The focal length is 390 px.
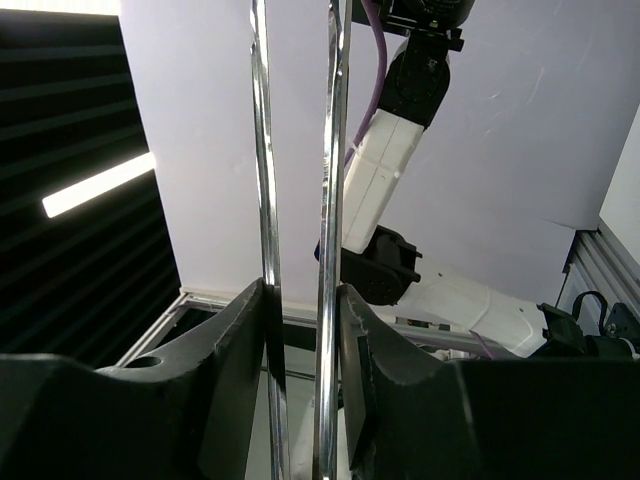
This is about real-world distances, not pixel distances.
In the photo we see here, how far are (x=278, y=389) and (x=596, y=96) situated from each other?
75.1 centimetres

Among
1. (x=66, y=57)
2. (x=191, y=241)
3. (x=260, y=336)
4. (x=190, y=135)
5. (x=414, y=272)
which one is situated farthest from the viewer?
(x=66, y=57)

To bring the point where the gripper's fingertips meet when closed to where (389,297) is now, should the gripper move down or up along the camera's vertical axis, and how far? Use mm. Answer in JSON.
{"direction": "down", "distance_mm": 50}

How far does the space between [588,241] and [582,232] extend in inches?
1.05

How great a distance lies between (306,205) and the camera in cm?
87.0

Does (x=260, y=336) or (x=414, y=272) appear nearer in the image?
(x=260, y=336)

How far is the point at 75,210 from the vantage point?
2279 mm

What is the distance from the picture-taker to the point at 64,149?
2.098 m

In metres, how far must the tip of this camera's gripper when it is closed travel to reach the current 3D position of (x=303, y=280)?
0.829

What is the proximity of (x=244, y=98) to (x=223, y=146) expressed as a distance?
0.390 ft

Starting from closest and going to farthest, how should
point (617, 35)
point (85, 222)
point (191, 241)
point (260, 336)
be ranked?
point (260, 336) → point (617, 35) → point (191, 241) → point (85, 222)

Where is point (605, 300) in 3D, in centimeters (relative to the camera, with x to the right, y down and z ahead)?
(46.0, 8.8, 62.5)

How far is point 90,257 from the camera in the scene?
239.7cm

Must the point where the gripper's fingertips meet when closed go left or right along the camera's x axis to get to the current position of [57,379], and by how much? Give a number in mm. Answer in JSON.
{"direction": "left", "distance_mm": 17}

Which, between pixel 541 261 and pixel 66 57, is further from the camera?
pixel 66 57

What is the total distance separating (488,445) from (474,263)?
87.2 cm

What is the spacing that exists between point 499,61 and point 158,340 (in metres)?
0.965

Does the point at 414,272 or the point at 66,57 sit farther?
the point at 66,57

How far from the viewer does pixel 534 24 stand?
613mm

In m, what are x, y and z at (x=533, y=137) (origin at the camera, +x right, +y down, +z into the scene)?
(0.380, -0.193, 0.692)

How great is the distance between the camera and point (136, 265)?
9.389ft

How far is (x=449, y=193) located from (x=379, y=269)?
1.233 feet

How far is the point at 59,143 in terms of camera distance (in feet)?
6.834

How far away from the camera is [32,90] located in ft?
6.220

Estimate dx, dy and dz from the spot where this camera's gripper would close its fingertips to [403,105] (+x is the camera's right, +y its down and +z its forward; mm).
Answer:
(88, -155, 235)

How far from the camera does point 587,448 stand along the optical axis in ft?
0.098

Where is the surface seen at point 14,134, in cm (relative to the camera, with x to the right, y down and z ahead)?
(-144.9, -52.8, 183.4)
